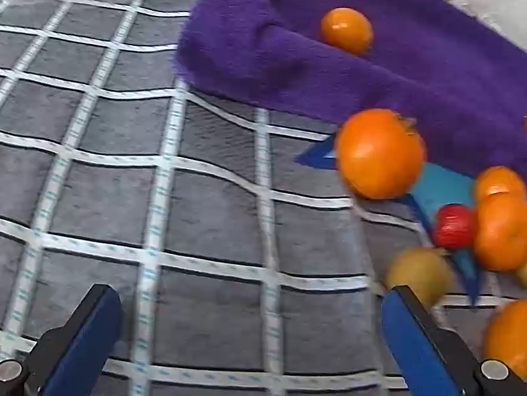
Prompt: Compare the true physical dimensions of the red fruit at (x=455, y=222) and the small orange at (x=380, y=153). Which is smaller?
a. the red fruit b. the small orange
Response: a

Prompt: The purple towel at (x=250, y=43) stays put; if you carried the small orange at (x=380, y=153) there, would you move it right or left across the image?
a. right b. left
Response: b

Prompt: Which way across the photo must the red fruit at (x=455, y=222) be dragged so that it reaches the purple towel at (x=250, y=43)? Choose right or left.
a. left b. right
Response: a

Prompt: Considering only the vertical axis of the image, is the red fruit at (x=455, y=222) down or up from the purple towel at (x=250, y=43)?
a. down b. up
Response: a

